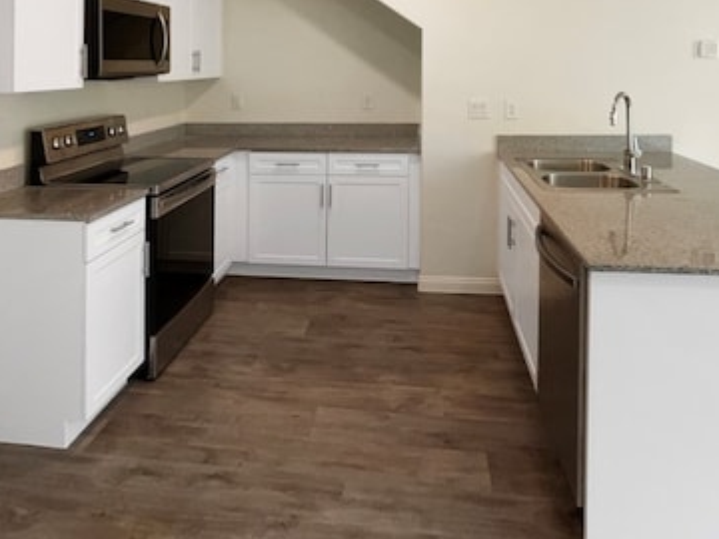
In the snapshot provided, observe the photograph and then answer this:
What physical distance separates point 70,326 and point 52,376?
0.66ft

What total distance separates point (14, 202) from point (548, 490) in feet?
7.35

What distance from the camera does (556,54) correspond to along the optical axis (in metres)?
4.22

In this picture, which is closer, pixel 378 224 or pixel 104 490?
pixel 104 490

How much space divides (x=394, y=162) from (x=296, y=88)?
1.15 m

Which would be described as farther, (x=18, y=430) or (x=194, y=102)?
(x=194, y=102)

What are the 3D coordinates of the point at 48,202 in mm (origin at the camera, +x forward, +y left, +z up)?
(2799, 1232, 268)

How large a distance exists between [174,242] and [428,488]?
1.73 m

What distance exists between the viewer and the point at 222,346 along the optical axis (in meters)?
3.73

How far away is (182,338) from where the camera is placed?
3.65m

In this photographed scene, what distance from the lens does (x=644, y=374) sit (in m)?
2.03

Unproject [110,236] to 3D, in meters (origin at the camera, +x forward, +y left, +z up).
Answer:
(2.82, 0.99, 0.13)

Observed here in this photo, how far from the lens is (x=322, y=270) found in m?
4.93

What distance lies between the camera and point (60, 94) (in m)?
3.47

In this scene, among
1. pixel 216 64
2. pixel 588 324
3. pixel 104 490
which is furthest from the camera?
pixel 216 64

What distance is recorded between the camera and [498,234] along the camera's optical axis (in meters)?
4.49

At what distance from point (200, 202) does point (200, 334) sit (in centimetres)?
71

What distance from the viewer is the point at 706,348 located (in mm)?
1991

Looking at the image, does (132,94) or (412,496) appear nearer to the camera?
(412,496)

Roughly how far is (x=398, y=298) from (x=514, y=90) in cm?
146

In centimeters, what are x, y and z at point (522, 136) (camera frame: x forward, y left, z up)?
(434, -98, 81)

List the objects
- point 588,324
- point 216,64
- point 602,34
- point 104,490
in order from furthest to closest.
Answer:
point 216,64, point 602,34, point 104,490, point 588,324

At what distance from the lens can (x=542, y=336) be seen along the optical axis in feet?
8.89
